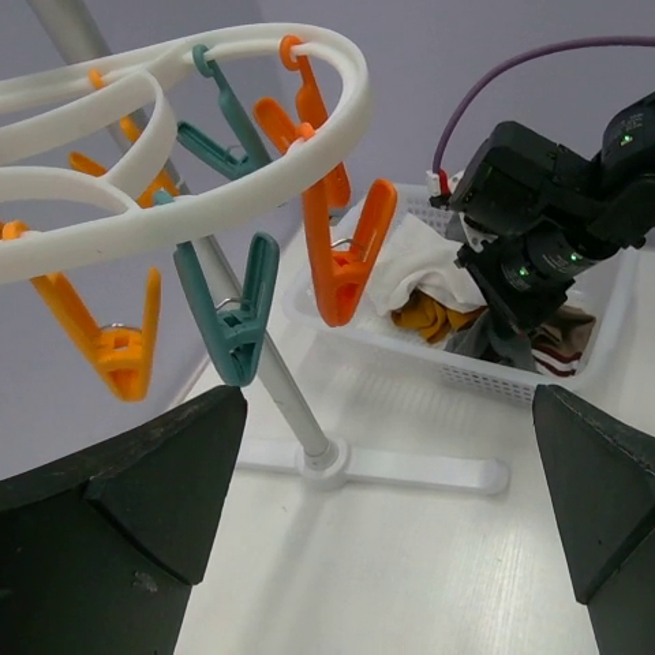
Which direction in the picture, left or right, would the teal clip at (195, 142) travel if it were pushed directly away from the gripper? -> left
To crop this photo so the teal clip at (195, 142) stays in but the orange clip at (341, 272) is cut off, which side should I trim from, right or left? -> right
